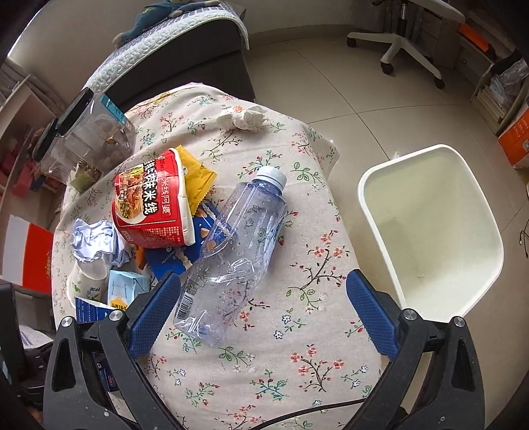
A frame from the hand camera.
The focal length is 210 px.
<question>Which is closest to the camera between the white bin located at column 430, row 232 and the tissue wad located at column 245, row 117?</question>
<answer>tissue wad</answer>
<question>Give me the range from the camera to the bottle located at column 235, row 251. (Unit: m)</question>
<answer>0.172</answer>
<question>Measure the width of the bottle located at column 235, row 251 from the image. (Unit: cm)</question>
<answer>6.4</answer>
